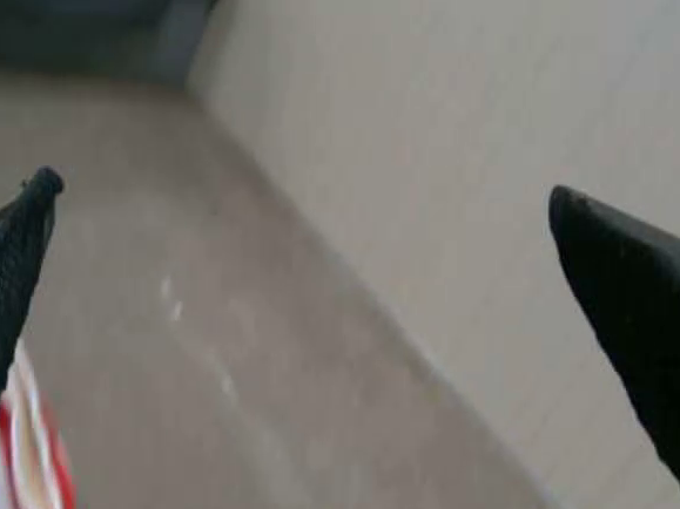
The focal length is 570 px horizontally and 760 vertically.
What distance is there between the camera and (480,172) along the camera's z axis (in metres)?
0.886

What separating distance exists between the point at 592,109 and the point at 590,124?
0.015 metres

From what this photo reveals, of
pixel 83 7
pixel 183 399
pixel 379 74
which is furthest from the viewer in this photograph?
pixel 379 74

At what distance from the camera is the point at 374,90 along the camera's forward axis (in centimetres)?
93.8

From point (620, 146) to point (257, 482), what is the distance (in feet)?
1.894

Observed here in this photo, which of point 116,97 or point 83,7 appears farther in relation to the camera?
point 116,97

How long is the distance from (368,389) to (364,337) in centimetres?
10.0

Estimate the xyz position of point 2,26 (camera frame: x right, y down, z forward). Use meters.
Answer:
(-0.435, -0.221, 0.682)

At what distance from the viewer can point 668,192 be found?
2.605 ft

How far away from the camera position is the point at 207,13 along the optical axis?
1.040 meters

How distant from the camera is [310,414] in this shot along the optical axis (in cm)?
71.4

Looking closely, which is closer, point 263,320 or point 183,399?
point 183,399

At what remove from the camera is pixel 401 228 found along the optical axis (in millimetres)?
945

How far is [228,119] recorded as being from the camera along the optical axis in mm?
1058

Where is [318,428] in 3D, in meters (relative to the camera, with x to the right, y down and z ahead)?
(-0.028, 0.158, 0.705)

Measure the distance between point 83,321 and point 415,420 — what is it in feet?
1.522

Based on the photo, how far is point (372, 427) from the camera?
30.21 inches

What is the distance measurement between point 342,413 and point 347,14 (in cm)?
48.6

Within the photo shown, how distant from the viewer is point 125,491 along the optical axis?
1.600 feet

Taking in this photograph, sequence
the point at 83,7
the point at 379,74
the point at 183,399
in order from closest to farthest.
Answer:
the point at 183,399 < the point at 83,7 < the point at 379,74

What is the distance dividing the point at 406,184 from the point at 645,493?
45.1 cm

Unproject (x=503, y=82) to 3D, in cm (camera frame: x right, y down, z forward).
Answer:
(23.2, -18.6, 85.9)
